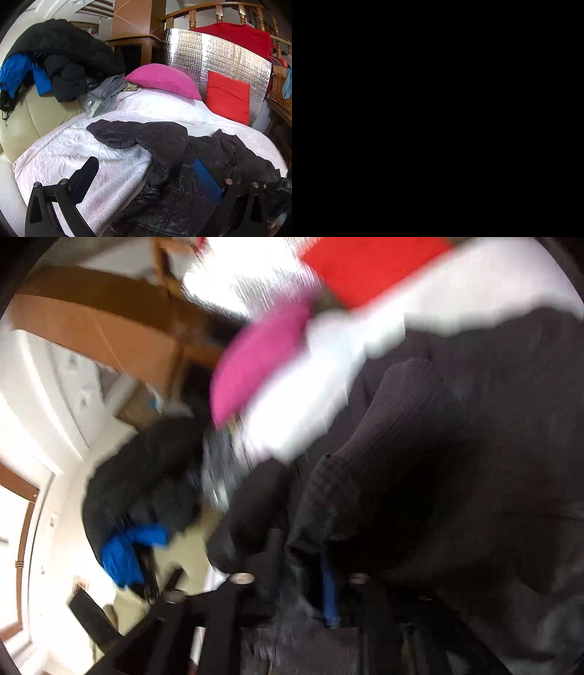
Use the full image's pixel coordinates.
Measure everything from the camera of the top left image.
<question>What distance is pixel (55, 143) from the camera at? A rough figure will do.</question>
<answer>approximately 13 inches</answer>
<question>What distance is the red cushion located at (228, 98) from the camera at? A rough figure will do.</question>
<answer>approximately 24 inches</answer>
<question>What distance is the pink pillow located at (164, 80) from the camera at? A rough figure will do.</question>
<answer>approximately 19 inches</answer>
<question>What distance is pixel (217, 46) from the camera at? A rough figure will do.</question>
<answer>approximately 23 inches</answer>
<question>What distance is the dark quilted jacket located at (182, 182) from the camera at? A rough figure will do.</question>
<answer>approximately 8 inches</answer>
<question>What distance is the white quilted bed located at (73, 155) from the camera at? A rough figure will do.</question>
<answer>approximately 11 inches</answer>
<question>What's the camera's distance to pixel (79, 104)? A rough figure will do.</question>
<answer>approximately 19 inches</answer>
